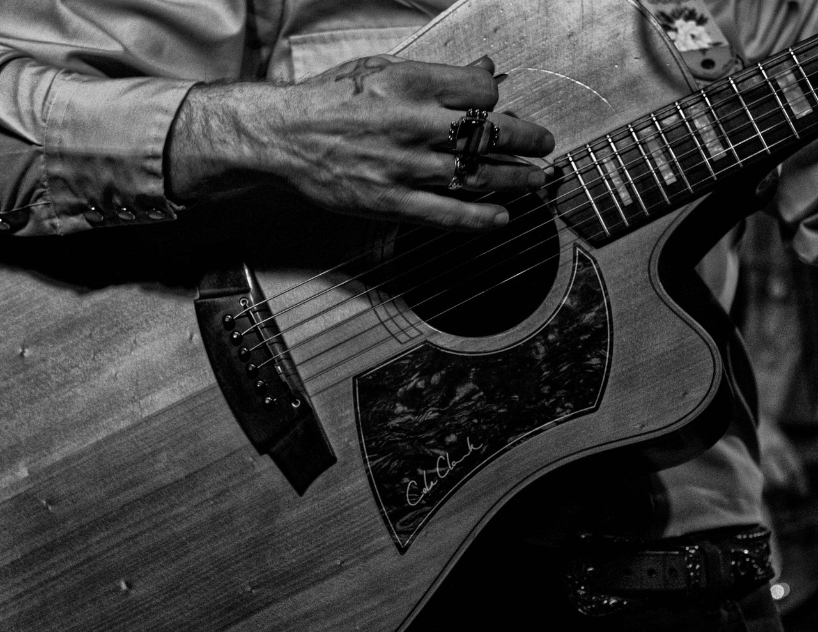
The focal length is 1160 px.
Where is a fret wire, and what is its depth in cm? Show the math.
Location: (588, 195)
Edge pixels: (567, 153), (609, 236)
Size in the image = √((609 - 567)² + (236 - 153)²) = 93 px
Actual size ≈ 6.0 cm
Depth = focal length · actual size / size in the image = 1160 · 6.0 / 93 = 74.8 cm
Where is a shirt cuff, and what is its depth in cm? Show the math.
Location: (105, 152)
Edge pixels: (69, 232), (138, 78)
Size in the image = √((138 - 69)² + (232 - 78)²) = 169 px
Actual size ≈ 10.5 cm
Depth = focal length · actual size / size in the image = 1160 · 10.5 / 169 = 72.1 cm
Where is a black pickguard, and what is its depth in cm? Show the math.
Location: (477, 404)
Edge pixels: (369, 477), (609, 310)
Size in the image = √((609 - 369)² + (477 - 310)²) = 292 px
Actual size ≈ 18.9 cm
Depth = focal length · actual size / size in the image = 1160 · 18.9 / 292 = 75.1 cm
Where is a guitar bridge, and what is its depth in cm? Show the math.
Location: (260, 376)
Edge pixels: (213, 273), (309, 484)
Size in the image = √((309 - 213)² + (484 - 273)²) = 232 px
Actual size ≈ 15.0 cm
Depth = focal length · actual size / size in the image = 1160 · 15.0 / 232 = 75.0 cm
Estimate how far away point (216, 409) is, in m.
0.75
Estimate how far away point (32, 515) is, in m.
0.75
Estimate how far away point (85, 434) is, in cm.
74.7
